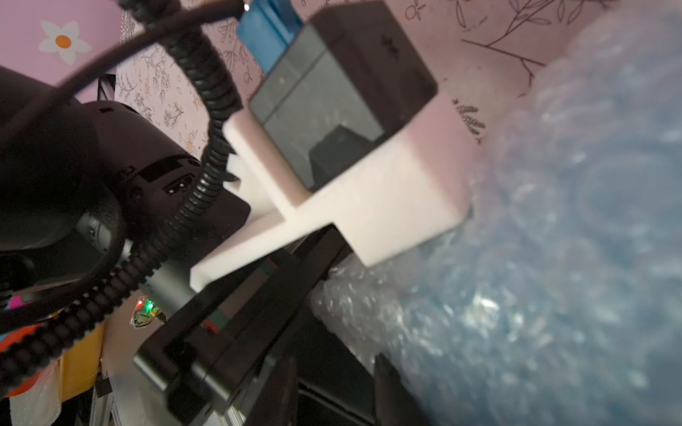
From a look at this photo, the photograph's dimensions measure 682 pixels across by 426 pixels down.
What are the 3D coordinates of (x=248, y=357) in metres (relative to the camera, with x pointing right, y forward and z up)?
(-0.027, 0.096, -0.040)

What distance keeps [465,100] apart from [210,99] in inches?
4.24

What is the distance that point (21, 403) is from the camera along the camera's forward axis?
2.055 feet

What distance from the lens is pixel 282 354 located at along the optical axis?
10.1 centimetres

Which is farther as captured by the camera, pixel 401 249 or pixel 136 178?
pixel 136 178

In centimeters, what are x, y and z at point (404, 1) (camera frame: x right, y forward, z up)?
(3.1, 15.2, 9.7)

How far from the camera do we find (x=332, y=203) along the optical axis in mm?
68

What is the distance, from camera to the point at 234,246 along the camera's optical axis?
0.09 meters

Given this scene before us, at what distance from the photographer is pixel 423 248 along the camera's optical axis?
0.07 metres

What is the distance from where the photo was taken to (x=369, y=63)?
0.06 metres

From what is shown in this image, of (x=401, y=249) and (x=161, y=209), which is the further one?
(x=161, y=209)

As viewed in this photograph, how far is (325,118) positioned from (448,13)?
114 mm

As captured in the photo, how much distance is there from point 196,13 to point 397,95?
0.160ft

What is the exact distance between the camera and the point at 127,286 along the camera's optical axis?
10.8 cm

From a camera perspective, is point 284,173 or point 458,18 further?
point 458,18

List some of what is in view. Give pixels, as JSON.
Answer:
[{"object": "wrapped glass", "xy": [648, 260]}]

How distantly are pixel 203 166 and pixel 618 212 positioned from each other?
0.10m

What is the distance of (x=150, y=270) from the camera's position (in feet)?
0.36
